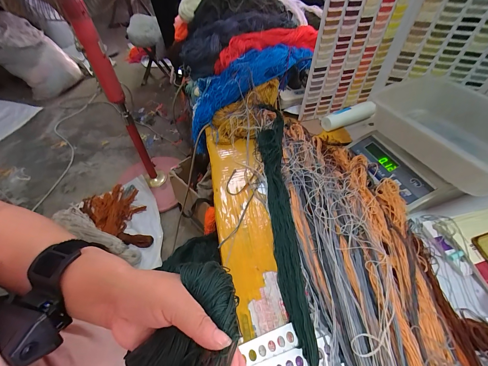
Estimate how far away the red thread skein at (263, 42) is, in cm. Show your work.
Opposite edges: (217, 58), (317, 34)
Real span ≈ 28.9 cm
Apparent span = √((317 − 217)² + (58 − 34)²) = 103 px
Focal length ≈ 230 px
Depth = focal length × real span ÷ apparent span = 230 × 28.9 ÷ 103 = 64.5 cm
